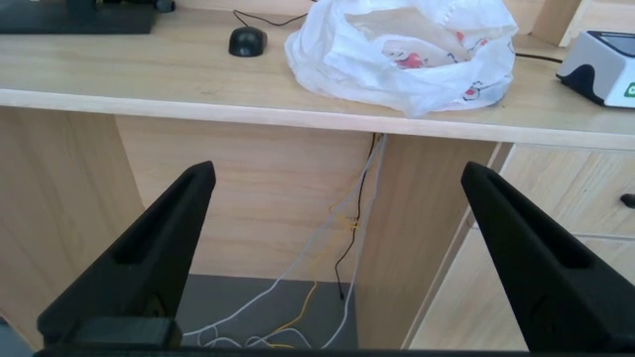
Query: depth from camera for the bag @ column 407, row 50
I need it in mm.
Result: I'd estimate 501 mm.
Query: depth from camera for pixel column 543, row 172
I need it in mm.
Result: I'd estimate 366 mm.
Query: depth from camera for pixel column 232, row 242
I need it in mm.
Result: I'd estimate 1151 mm.
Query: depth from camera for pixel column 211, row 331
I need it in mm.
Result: I'd estimate 1098 mm.
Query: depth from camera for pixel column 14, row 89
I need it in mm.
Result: I'd estimate 316 mm.
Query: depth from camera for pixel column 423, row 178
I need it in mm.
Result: I'd estimate 594 mm.
